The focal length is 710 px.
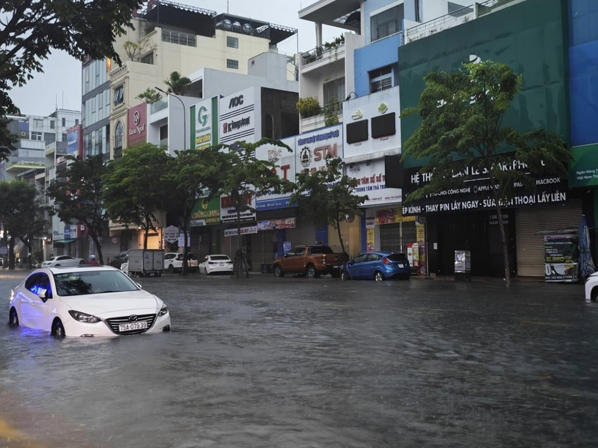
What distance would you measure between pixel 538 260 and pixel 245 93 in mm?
27170

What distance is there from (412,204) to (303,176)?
6859 mm

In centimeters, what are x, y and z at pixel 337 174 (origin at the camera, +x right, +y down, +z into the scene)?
(206, -262, 3721)

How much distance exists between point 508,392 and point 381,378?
142 centimetres

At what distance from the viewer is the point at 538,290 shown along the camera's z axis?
23.1m

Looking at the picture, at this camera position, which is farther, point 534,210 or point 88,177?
point 88,177

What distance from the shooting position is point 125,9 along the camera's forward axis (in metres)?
15.3

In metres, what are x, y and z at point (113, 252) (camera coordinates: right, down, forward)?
(-19.16, 2.91, 73.92)

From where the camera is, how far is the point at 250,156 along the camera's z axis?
41169 millimetres

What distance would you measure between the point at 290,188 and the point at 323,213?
14.2ft

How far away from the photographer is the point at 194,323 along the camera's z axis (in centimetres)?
1419

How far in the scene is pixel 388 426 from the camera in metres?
5.75

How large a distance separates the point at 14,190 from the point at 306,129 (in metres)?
47.5

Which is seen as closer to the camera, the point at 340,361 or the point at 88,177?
the point at 340,361

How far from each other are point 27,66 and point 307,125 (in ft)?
88.7

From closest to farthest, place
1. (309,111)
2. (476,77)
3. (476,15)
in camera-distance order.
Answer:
(476,77) → (476,15) → (309,111)

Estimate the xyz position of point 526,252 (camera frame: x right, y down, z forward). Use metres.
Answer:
(9.70, 1.23, 30.03)

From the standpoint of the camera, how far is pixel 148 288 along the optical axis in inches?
1171

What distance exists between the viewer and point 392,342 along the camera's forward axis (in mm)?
10730

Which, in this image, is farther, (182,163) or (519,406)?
(182,163)

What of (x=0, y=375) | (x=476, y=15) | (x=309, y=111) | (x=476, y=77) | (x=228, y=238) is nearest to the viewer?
(x=0, y=375)

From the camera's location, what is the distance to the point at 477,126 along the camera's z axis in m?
25.3

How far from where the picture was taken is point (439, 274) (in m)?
34.4
